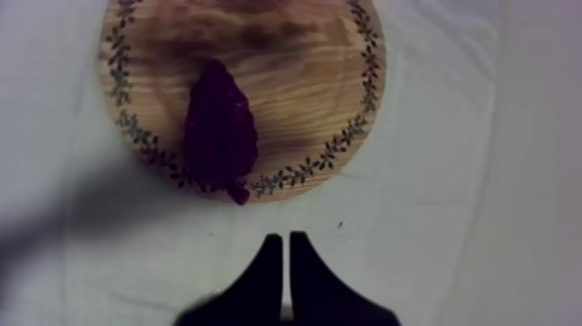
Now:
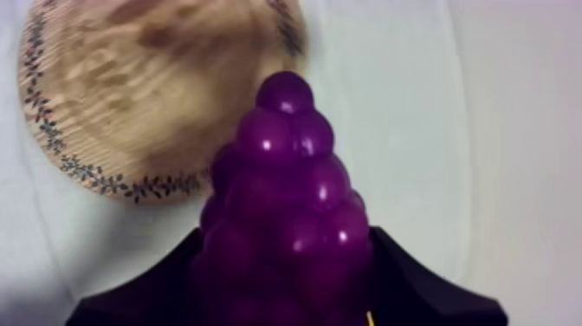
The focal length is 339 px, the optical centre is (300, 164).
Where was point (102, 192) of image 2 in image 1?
[149, 162]
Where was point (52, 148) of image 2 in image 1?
[115, 97]
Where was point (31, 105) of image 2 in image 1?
[111, 45]
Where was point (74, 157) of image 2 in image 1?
[134, 116]
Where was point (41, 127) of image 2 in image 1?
[111, 72]
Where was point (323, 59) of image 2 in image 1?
[386, 122]
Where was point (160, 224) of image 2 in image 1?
[190, 214]
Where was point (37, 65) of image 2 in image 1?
[133, 9]
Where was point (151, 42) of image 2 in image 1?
[253, 42]
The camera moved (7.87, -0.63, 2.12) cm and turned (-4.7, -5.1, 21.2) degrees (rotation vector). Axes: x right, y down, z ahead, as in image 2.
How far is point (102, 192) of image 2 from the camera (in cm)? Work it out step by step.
In image 1: (149, 162)
Lens distortion: too large to triangulate
Depth ≈ 27.9 cm
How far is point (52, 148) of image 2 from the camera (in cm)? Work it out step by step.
In image 1: (115, 97)
Lens distortion: too large to triangulate
Depth ≈ 25.8 cm
